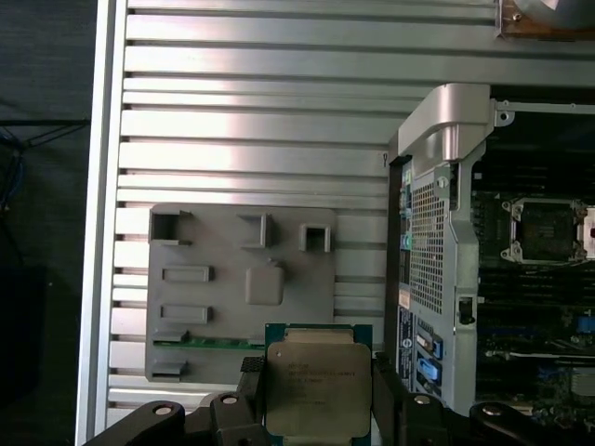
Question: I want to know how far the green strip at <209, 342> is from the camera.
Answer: 41.3 cm.

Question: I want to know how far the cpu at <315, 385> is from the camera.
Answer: 15.0 cm.

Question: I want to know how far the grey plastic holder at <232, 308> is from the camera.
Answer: 43.0 cm.

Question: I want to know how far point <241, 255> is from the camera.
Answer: 43.3 cm.

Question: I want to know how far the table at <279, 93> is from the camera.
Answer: 44.6 cm.

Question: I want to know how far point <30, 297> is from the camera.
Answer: 121.6 cm.

